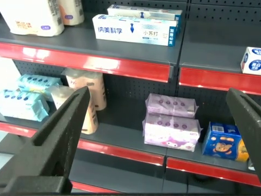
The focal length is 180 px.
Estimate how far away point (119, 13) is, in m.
0.533
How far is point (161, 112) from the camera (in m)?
0.738
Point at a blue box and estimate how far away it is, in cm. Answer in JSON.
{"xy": [222, 142], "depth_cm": 61.9}
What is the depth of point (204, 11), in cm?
58.8
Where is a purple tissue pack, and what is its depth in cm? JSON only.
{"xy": [171, 121], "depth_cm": 68.2}
